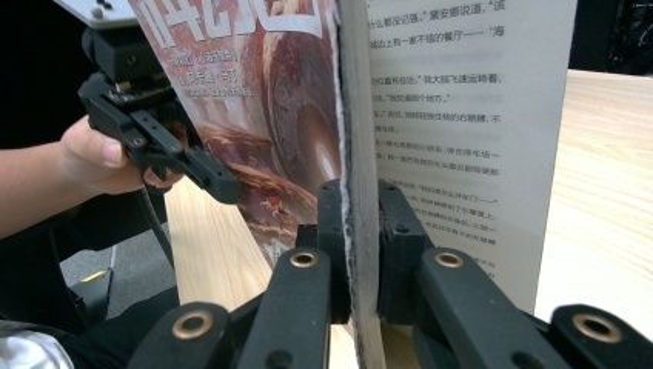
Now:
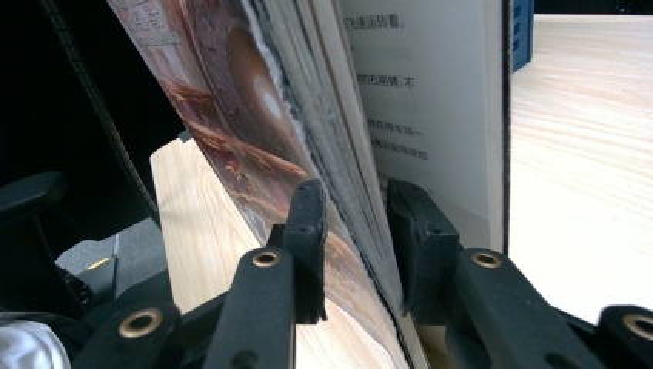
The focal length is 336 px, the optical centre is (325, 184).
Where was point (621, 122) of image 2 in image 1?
[603, 174]
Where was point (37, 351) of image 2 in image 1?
[46, 362]
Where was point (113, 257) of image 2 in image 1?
[108, 270]
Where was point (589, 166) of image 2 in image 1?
[572, 214]
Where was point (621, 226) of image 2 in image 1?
[598, 273]
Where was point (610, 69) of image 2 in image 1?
[595, 124]
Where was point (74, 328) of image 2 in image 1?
[80, 341]
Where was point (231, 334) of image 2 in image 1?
on the gripper
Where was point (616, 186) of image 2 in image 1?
[596, 235]
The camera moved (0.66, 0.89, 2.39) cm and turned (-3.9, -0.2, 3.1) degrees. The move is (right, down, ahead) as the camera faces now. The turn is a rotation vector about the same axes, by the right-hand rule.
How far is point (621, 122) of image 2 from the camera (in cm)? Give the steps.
Match in image 1: (603, 174)
Lens distortion: small
Without the rotation = (603, 174) rotated by (3.9, 0.2, -3.1) degrees = (605, 136)
Disparity in x = 605 - 621 = -16 px
Pixels from centre = 605 - 325 = 280 px
Depth = (focal length * move right - pixels from centre * move ahead) / disparity = (336 * 0.66 - 280 * 2.39) / (-16) = (221.76 - 669.2) / (-16) = -447.44 / (-16) = 28.0 cm
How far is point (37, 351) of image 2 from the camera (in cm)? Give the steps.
Match in image 1: (46, 362)
Lens distortion: small
Without the rotation = (46, 362) rotated by (3.9, 0.2, -3.1) degrees = (66, 347)
Disparity in x = 66 - 37 = 29 px
Pixels from centre = 66 - 325 = -259 px
Depth = (focal length * move right - pixels from centre * move ahead) / disparity = (336 * 0.66 - (-259) * 2.39) / 29 = (221.76 - (-619.01)) / 29 = 840.77 / 29 = 29.0 cm
